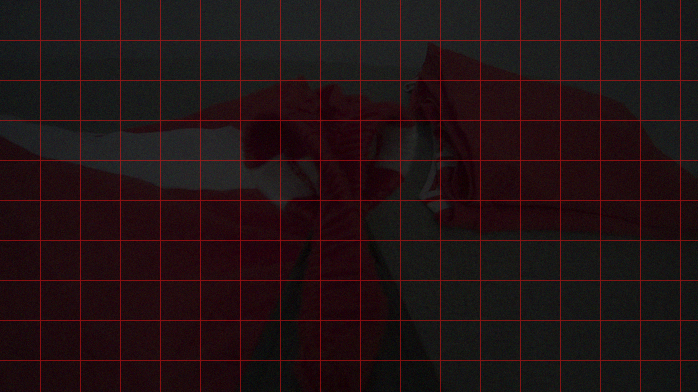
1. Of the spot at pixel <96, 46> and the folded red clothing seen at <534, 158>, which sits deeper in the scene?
Of the two, the spot at pixel <96, 46> and the folded red clothing seen at <534, 158>, the farther is the spot at pixel <96, 46>.
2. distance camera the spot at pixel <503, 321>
The spot at pixel <503, 321> is at a depth of 0.135 m.
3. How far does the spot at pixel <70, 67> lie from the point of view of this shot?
The distance between the lens and the spot at pixel <70, 67> is 0.289 m.
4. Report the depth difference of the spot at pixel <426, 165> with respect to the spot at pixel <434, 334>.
The additional distance from the camera to the spot at pixel <426, 165>, beyond the spot at pixel <434, 334>, is 0.063 m.
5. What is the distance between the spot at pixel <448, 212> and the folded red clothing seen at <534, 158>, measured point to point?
The distance of the spot at pixel <448, 212> from the folded red clothing seen at <534, 158> is about 0.063 m.
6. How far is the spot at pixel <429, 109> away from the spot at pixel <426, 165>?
The straight-line distance between the spot at pixel <429, 109> and the spot at pixel <426, 165> is 0.043 m.
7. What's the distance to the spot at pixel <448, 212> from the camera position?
Relative to the camera, the spot at pixel <448, 212> sits at a depth of 0.159 m.
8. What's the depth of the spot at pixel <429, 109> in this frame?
The distance from the camera to the spot at pixel <429, 109> is 0.196 m.
